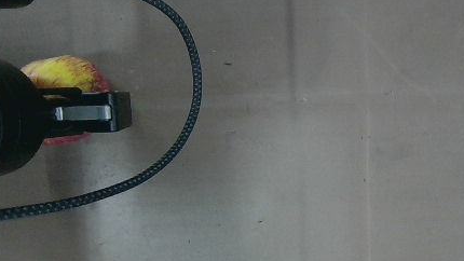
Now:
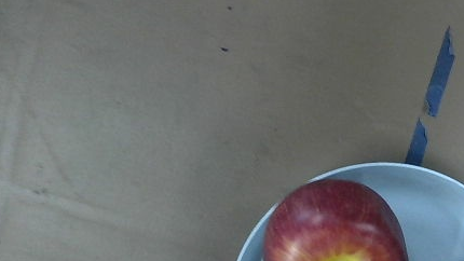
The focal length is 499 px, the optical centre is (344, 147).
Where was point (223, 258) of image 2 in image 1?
out of view
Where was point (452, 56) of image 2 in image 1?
out of view
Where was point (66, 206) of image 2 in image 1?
[409, 96]
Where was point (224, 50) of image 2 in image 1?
out of view
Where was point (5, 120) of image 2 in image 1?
[356, 50]
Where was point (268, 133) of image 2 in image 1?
out of view
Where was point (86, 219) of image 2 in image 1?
[425, 101]
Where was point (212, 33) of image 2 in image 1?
out of view
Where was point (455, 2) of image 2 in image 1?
out of view
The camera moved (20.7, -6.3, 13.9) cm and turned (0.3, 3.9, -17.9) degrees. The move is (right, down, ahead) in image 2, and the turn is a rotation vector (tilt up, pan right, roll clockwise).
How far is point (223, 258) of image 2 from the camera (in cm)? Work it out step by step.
Match in image 1: out of view, so can't triangulate
Depth by eye ≈ 30.8 cm
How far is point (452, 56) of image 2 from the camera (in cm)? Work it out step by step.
Match in image 1: out of view, so can't triangulate
Depth by eye ≈ 29.7 cm
